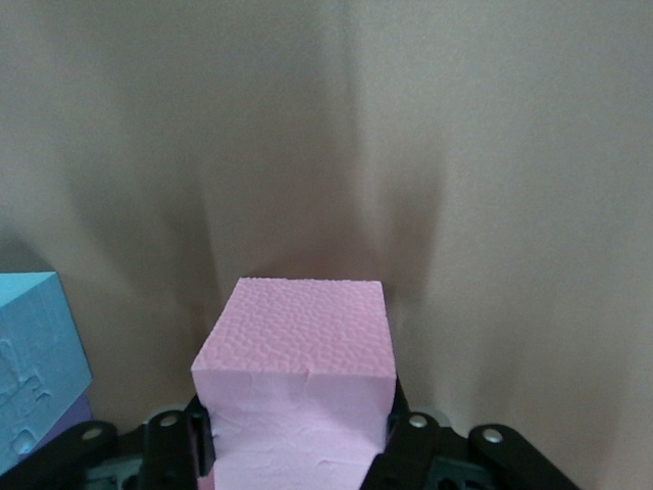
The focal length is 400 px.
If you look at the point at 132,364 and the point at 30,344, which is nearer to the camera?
the point at 30,344

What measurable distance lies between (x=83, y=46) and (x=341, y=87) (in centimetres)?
9.2

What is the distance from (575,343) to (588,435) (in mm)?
56

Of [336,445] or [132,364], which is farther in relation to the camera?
[132,364]

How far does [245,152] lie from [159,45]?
1.80 inches

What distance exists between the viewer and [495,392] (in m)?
0.185

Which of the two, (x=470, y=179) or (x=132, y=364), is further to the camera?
(x=132, y=364)

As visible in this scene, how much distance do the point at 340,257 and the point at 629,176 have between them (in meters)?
0.112

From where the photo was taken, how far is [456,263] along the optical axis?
0.530ft

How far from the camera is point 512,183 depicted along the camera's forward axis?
14.8cm

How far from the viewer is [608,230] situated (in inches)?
6.01

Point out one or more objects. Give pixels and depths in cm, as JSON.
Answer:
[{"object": "blue block", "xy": [36, 363], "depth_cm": 16.2}, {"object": "pink block", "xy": [295, 382], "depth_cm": 11.5}]

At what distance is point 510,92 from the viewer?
0.447 ft

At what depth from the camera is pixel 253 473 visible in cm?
13.2

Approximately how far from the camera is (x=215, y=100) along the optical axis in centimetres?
14.3

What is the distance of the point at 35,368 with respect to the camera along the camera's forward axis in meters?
0.161

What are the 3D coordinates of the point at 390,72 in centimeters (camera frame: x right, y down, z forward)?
(2.1, -6.1, 13.6)

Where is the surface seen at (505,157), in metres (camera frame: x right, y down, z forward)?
(0.065, -0.034, 0.145)
